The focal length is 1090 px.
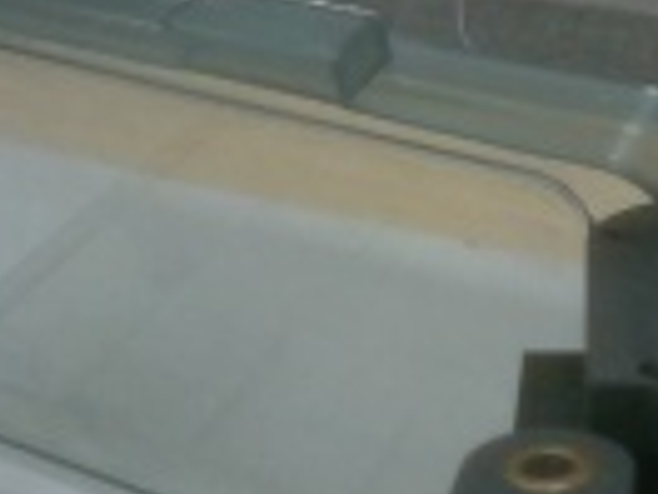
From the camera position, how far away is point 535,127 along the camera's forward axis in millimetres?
128

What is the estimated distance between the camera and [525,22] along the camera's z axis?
1.631 metres

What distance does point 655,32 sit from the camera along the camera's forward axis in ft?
5.101

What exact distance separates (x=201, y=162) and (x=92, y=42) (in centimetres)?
2.4

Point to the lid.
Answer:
(122,242)

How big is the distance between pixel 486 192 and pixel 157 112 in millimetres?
58

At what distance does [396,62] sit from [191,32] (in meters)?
0.027

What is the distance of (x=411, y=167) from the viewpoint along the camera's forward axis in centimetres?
14.3

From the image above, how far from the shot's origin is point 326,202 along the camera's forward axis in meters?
0.164

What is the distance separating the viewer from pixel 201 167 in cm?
17.4

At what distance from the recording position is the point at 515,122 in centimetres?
12.9

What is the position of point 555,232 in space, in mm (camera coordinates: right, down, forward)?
(28, -2, 133)

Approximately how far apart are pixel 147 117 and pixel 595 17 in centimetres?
153.0

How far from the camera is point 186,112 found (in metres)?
0.165

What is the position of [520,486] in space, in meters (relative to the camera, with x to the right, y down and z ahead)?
(0.012, 0.015, 0.069)
